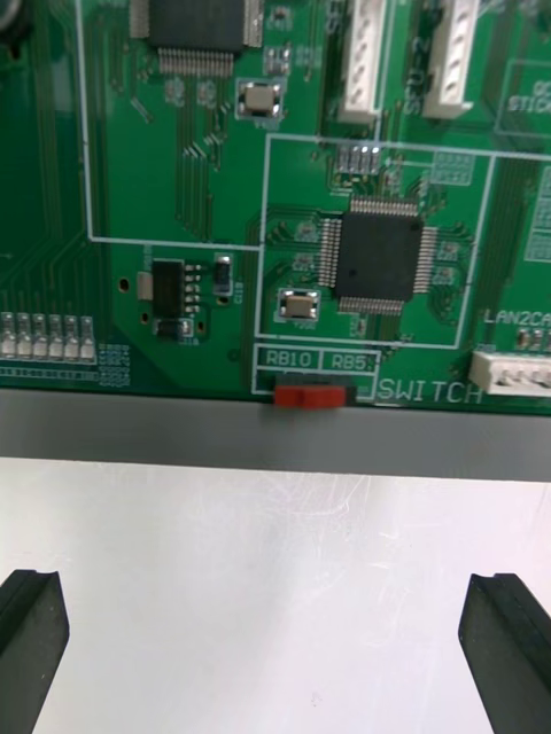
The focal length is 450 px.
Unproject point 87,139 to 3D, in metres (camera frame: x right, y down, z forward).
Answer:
(-0.020, -0.026, 0.050)

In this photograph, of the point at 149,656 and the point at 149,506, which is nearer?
the point at 149,506

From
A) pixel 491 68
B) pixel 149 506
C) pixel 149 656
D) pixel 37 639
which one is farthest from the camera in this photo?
pixel 149 656

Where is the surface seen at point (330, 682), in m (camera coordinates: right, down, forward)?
(0.038, 0.194, 0.275)

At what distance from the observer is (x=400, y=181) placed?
52 millimetres

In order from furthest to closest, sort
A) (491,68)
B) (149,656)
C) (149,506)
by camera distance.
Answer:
(149,656) → (149,506) → (491,68)

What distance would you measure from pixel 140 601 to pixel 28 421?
0.232 metres

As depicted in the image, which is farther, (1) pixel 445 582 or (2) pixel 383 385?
(1) pixel 445 582

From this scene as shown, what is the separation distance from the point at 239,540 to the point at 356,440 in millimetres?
199

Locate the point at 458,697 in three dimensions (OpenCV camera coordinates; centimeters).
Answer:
(12.1, 21.0, 28.4)

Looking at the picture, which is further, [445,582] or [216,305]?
[445,582]

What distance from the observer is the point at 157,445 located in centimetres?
6.3

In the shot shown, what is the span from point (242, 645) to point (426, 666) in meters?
0.114

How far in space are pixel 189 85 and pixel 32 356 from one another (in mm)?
38

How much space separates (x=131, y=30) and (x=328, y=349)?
0.042 m

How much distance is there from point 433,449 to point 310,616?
23.6 centimetres

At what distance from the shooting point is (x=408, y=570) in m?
0.250

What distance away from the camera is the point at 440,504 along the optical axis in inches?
9.35

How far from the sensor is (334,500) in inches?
9.28

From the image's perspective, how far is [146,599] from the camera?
25.3 centimetres

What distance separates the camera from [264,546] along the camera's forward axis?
0.801 ft

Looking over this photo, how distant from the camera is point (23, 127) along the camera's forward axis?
50 mm

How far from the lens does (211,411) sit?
0.062 meters
